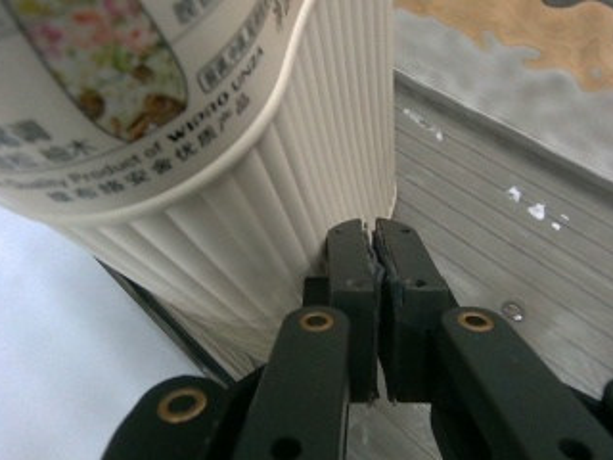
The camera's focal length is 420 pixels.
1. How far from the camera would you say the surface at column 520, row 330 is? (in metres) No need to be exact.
Around 0.15 metres.
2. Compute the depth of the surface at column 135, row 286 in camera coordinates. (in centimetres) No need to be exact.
That's 18 centimetres.
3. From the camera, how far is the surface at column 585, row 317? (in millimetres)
144 millimetres, roughly.
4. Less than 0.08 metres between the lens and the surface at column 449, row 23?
no
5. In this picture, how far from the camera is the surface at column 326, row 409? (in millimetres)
Its depth is about 53 millimetres.
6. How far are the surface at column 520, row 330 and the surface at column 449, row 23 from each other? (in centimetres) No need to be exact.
Looks like 13 centimetres.
